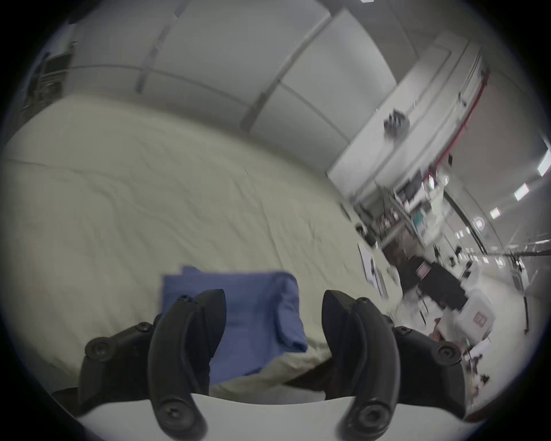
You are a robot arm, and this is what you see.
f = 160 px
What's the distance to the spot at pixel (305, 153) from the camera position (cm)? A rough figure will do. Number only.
171

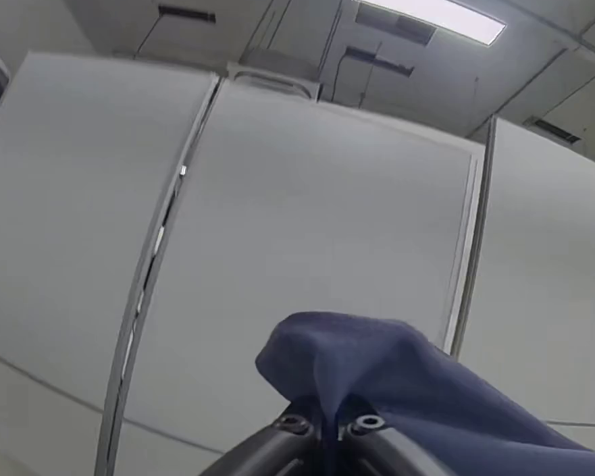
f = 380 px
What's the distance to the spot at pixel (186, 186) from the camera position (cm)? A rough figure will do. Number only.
125

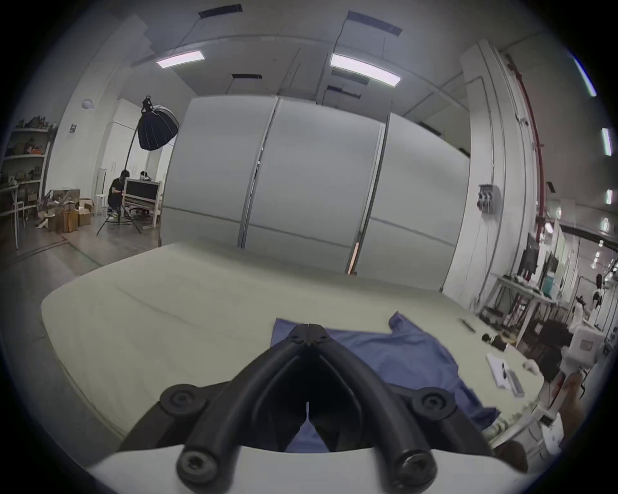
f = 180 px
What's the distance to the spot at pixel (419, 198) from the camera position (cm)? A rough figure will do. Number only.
153

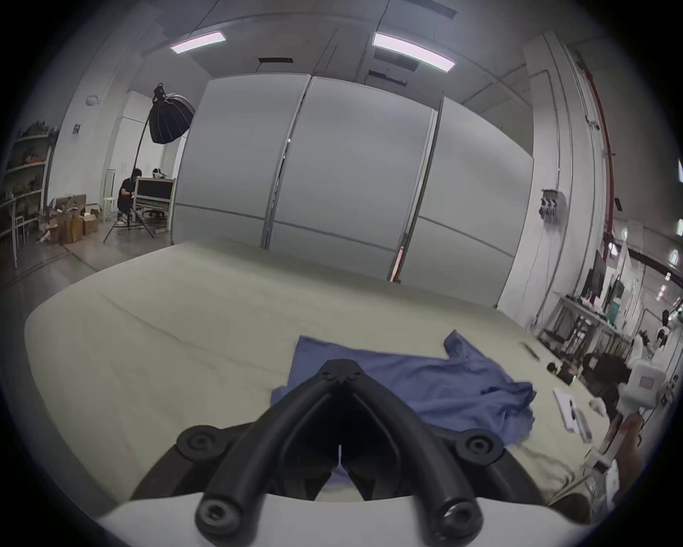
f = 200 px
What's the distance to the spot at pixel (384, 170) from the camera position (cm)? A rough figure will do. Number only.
131

